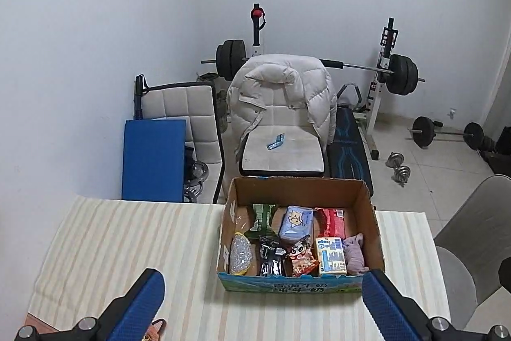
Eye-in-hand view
Of the puffer jacket located at <316, 89> and the striped cloth located at <129, 248>, which sits deeper in the scene? The puffer jacket.
Planning a pinch grasp on the blue tissue pack located at <295, 222>: how wide is it? 2.9 inches.
i need the depth for the silver pouch located at <241, 256> 21.3 inches.
Say which is nearer to the lens: the red pack located at <329, 222> or the open cardboard box located at <377, 244>. The open cardboard box.
Distance between the lilac cloth located at <354, 254> and the blue tissue pack located at <295, 222> please 6.3 inches.
